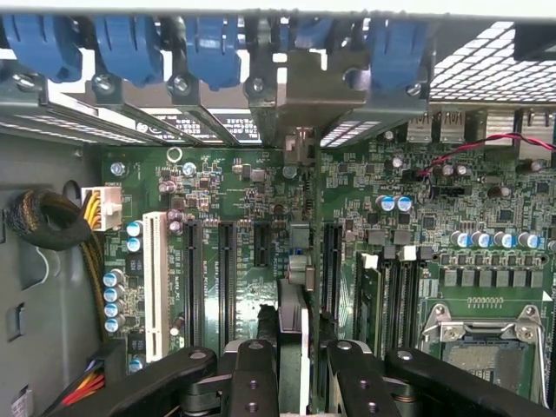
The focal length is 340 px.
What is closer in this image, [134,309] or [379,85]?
[379,85]

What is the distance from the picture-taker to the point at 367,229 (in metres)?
0.202

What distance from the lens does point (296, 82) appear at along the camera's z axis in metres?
0.088

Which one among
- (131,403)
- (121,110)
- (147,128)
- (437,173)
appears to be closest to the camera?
(131,403)

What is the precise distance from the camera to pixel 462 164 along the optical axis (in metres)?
0.198

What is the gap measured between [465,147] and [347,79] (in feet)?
0.324

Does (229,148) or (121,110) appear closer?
(121,110)

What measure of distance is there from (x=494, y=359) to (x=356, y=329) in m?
0.088

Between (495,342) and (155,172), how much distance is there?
22.9cm

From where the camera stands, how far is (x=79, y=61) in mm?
83

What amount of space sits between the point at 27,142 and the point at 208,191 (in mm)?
89

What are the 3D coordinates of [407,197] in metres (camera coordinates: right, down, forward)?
(0.073, -0.008, 0.193)

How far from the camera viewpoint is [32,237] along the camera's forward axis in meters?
0.138

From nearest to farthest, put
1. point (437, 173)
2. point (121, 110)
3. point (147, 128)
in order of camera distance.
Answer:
1. point (121, 110)
2. point (147, 128)
3. point (437, 173)

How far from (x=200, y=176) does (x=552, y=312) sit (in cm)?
22.8

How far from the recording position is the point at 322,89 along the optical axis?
8.7cm

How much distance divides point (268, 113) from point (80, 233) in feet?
0.368

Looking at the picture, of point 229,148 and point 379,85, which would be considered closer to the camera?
point 379,85

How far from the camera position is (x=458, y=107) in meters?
0.168

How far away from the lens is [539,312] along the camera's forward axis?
0.207 metres

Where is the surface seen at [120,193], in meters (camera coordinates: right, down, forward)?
(-0.091, -0.011, 0.198)

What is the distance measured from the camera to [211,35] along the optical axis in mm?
74

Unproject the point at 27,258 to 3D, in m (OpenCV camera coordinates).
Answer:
(-0.112, 0.021, 0.151)
